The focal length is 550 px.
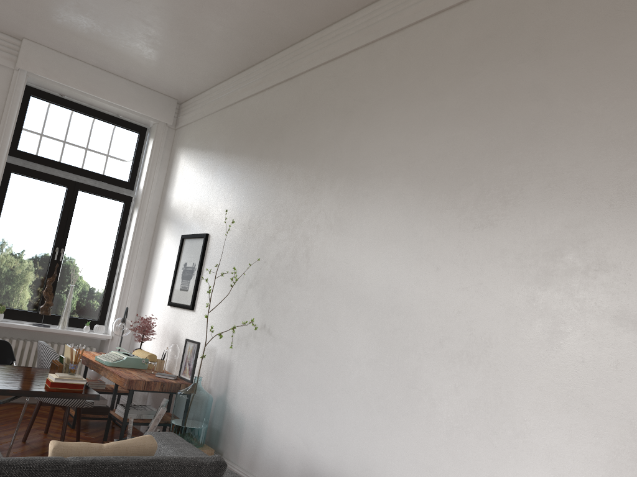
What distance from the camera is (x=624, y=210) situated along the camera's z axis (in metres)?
2.49

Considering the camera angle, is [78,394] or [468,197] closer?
[468,197]

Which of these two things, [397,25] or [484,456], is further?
[397,25]

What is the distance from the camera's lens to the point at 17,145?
6.35 m

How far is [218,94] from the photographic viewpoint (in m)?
6.35

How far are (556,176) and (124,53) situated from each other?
494 centimetres

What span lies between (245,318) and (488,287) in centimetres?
248

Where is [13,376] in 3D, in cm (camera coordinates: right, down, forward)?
(-212, 88, 384)

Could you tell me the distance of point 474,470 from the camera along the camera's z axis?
9.15 feet

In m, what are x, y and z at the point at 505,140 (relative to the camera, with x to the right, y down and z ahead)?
(1.04, -0.61, 3.08)

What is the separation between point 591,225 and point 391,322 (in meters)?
1.33

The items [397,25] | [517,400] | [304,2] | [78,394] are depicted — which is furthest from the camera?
[304,2]

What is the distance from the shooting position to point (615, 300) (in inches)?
95.7

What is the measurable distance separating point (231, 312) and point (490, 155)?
2.84 metres

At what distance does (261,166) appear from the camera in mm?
5214

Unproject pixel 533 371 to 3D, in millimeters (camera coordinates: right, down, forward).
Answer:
(1036, 582, 2658)

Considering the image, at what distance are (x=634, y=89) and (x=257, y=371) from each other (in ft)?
10.8

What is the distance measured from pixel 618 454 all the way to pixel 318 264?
7.82ft

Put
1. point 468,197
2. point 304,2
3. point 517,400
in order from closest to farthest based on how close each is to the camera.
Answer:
point 517,400 → point 468,197 → point 304,2

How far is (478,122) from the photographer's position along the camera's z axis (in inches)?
128

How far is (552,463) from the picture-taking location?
2.49 metres

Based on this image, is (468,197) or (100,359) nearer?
(468,197)

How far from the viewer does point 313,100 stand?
4.74m
